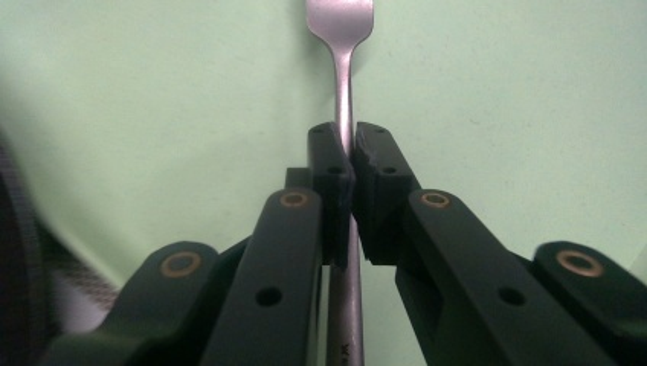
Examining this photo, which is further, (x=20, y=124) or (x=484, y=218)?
(x=484, y=218)

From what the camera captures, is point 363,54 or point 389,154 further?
point 363,54

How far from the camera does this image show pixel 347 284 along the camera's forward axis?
0.305 feet

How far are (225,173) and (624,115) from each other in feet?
0.633

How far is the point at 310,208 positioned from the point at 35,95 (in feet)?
0.325

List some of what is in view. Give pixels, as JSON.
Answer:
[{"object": "fork", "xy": [345, 115]}]

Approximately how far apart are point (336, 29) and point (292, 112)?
0.032 metres

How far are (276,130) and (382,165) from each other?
5.1 centimetres

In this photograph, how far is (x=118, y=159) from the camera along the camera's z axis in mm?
110

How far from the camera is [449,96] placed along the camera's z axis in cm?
13.9

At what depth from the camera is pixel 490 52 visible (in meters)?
0.145

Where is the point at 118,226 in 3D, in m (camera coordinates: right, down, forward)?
(-0.067, 0.014, 0.108)

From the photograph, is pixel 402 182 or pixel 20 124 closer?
pixel 402 182

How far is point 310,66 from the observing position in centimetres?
12.6

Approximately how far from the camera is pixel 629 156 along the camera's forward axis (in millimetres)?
163

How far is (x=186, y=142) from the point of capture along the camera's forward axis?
115 mm

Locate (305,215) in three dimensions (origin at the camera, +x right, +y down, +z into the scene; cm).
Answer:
(-0.4, 0.7, 7.4)

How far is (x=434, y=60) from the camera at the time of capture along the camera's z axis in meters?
0.138
